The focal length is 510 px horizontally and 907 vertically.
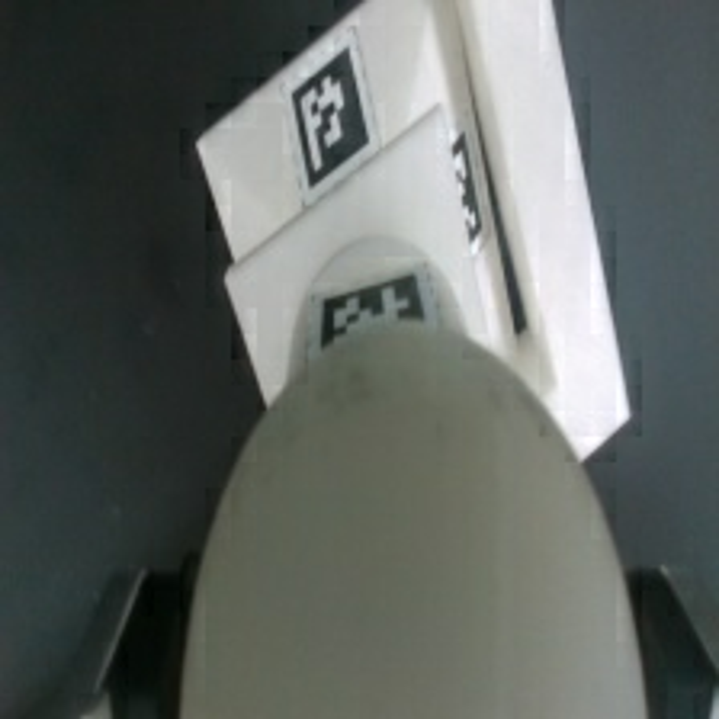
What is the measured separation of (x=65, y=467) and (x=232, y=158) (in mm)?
104

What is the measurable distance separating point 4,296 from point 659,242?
246 mm

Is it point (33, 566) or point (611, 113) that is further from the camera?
point (33, 566)

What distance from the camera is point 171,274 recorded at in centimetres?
18.9

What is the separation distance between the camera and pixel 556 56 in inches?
5.95

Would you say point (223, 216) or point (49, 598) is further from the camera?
point (49, 598)

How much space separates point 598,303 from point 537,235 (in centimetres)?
2.7

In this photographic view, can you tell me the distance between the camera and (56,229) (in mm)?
184

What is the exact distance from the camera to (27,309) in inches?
7.47

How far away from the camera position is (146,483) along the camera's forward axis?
0.208m

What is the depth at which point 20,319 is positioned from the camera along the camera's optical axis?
0.625ft

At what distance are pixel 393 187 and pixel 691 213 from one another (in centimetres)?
13.6

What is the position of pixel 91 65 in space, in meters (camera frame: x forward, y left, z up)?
(0.172, 0.092, 0.055)

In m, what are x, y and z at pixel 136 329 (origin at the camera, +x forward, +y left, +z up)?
(0.193, 0.087, 0.005)

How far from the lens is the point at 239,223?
17.4 cm

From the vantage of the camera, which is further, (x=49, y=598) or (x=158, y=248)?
(x=49, y=598)

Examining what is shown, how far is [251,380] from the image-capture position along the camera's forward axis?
7.87 inches

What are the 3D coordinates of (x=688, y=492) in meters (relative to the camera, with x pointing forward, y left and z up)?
(0.219, -0.140, -0.034)

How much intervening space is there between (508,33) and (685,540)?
16.0 cm

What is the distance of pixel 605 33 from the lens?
0.580ft
